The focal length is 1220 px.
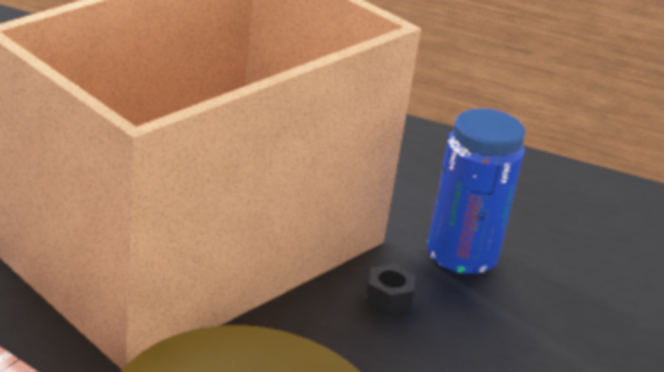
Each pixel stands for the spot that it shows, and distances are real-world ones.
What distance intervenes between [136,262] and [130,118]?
9.33 inches

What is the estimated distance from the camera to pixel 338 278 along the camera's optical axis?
1094 millimetres

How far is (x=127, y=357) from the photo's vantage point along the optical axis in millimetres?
948

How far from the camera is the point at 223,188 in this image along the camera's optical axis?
0.937 metres

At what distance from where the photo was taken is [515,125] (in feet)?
3.510

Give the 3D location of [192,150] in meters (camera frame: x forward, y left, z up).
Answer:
(0.888, 0.102, 0.026)

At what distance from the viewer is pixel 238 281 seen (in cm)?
100.9

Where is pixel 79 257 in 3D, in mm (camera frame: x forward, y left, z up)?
(949, 198, -57)

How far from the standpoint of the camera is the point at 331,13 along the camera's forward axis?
1.081 m

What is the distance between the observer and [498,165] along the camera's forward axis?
1053 mm

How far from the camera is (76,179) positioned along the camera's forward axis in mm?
913

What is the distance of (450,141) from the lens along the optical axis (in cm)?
107.3

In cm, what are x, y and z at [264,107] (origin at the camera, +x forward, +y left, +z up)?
(92.6, 5.1, 5.9)
